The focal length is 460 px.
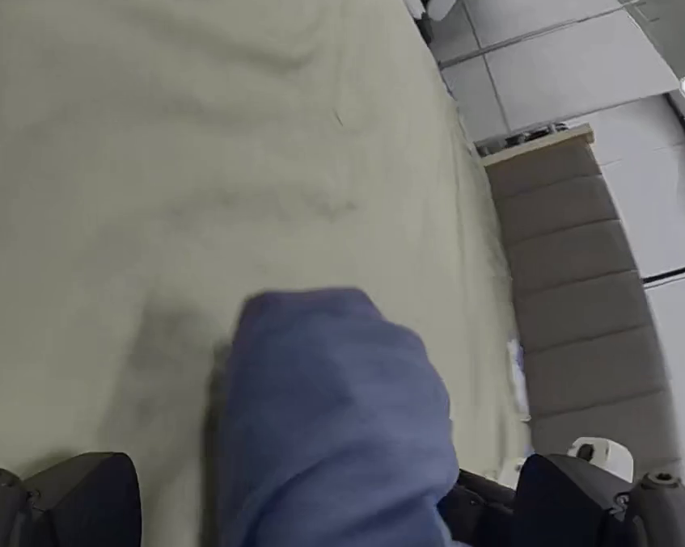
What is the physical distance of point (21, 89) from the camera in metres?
0.102

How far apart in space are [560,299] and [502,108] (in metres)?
2.292

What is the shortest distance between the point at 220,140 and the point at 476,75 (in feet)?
11.581

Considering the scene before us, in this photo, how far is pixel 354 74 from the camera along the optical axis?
39.1cm

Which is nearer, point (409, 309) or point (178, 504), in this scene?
point (178, 504)

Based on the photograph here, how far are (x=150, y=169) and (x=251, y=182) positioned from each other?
0.201ft

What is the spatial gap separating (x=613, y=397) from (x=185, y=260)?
1.039 meters

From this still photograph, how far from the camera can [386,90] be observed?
0.479 meters

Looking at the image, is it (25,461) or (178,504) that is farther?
(178,504)

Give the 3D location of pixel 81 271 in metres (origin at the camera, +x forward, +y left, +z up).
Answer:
(0.113, 0.071, 0.000)

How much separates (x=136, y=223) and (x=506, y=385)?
76.2 centimetres

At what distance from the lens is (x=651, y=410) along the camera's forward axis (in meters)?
0.845

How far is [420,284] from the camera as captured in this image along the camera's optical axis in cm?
41.2

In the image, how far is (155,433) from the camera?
0.402 feet

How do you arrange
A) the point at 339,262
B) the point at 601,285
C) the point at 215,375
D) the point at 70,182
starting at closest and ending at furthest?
the point at 70,182 → the point at 215,375 → the point at 339,262 → the point at 601,285

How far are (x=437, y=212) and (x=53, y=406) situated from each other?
0.513 meters

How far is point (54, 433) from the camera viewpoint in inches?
3.69

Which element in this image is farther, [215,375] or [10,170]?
[215,375]

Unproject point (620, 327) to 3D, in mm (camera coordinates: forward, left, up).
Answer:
(961, -658, -134)

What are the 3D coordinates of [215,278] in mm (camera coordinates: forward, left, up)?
(165, 47, -2)

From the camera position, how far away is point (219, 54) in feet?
0.652

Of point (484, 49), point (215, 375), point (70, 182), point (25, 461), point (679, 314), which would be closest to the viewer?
point (25, 461)

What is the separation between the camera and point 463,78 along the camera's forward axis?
3.275m
